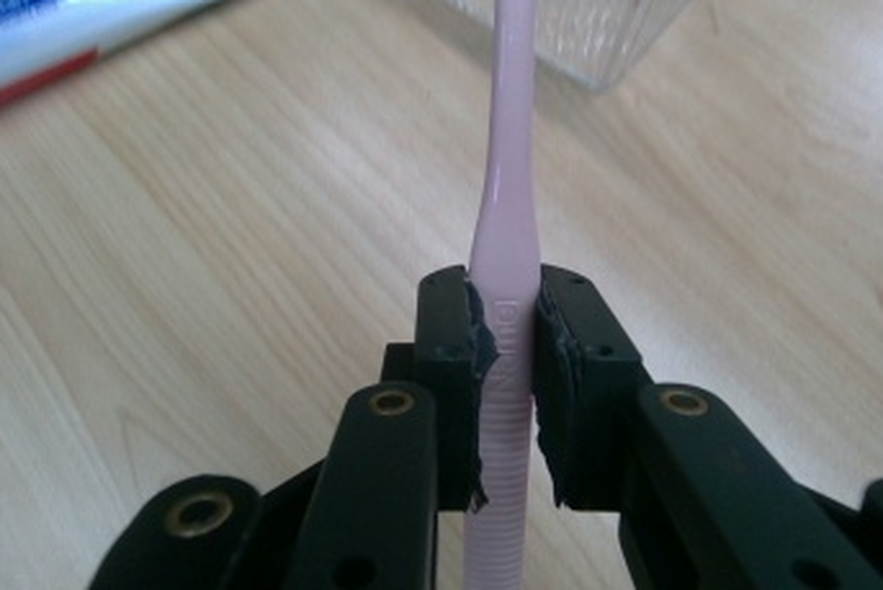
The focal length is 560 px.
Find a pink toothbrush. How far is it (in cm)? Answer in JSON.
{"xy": [503, 264], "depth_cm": 9.0}
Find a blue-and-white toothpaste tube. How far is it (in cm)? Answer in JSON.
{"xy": [3, 42], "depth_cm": 23.1}
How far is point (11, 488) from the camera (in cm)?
19.8
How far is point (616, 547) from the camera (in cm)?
18.1
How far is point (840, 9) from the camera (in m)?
0.24
